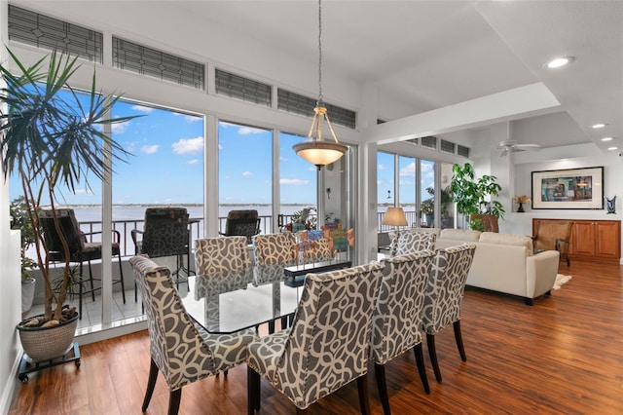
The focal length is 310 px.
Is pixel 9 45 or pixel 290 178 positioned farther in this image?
pixel 290 178

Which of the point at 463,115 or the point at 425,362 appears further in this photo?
the point at 463,115

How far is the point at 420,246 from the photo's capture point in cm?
368

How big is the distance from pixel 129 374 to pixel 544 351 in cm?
357

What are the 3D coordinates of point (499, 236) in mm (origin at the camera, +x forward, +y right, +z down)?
(4285, 2644, 403)

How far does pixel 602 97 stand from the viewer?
2893 millimetres

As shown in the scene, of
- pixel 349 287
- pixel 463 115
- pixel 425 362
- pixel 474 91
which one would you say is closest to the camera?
pixel 349 287

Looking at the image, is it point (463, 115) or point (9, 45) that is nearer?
point (9, 45)

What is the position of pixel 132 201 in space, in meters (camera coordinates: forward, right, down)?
(3.53, -2.07, -0.07)

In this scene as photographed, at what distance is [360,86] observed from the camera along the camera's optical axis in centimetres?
582

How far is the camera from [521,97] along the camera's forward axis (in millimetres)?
3816

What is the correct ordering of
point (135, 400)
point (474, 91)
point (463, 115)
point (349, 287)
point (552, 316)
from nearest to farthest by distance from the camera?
point (349, 287) < point (135, 400) < point (552, 316) < point (463, 115) < point (474, 91)

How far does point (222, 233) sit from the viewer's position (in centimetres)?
426

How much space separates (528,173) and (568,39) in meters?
7.88

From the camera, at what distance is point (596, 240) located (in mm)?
7000

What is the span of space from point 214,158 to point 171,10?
1.73 meters

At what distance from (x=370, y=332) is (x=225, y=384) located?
1242 millimetres

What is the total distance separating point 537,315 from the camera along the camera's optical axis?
3.66 meters

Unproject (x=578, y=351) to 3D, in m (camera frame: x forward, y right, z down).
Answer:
(2.77, 2.42, 1.30)

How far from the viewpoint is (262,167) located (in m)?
4.62

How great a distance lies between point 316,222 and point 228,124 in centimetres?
222

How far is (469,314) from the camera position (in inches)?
146

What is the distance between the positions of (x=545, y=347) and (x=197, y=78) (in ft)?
15.5
